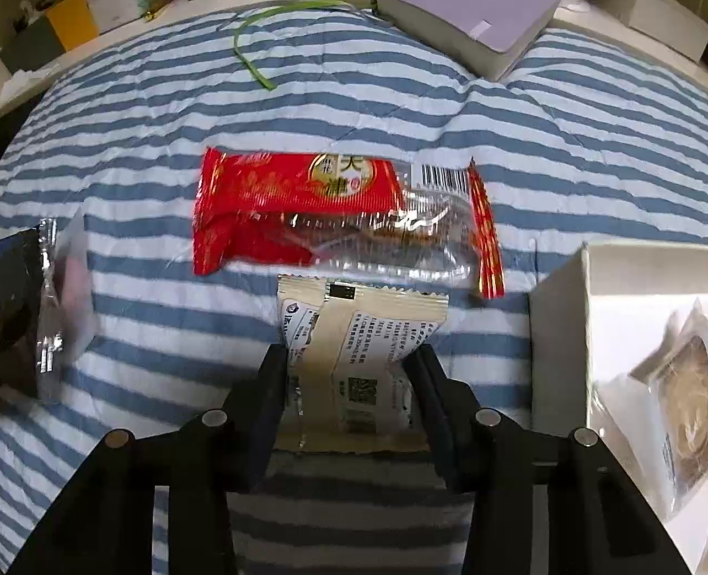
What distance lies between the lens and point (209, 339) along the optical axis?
0.129 meters

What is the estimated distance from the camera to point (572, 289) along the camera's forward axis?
0.096 meters

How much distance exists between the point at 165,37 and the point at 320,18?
0.147 m

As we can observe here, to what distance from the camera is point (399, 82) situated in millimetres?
164

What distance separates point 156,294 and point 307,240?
7.5 cm

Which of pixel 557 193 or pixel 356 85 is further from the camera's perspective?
pixel 356 85

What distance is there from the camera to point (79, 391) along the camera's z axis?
0.118 m

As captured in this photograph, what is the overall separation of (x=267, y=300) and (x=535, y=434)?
10.7 centimetres

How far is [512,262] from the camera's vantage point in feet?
0.442

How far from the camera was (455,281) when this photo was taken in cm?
13.3

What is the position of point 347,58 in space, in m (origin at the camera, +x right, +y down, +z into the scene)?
(-0.004, -0.136, 0.170)

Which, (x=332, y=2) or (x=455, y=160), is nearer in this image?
(x=455, y=160)

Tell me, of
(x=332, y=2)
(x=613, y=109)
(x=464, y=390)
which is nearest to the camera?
(x=464, y=390)

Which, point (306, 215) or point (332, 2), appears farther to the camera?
point (332, 2)

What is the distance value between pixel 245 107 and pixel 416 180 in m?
0.112

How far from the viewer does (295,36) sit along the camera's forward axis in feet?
0.592

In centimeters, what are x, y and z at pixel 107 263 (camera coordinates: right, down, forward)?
(-12.4, -1.0, 13.9)

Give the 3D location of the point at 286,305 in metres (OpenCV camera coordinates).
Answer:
(-0.022, 0.006, 0.109)

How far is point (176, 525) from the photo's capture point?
0.045 m

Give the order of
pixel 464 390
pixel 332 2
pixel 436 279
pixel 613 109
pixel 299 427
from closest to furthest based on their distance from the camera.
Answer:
1. pixel 464 390
2. pixel 299 427
3. pixel 436 279
4. pixel 613 109
5. pixel 332 2

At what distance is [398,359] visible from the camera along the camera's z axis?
0.359 feet

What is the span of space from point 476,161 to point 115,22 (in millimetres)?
470

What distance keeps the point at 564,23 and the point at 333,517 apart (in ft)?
1.266
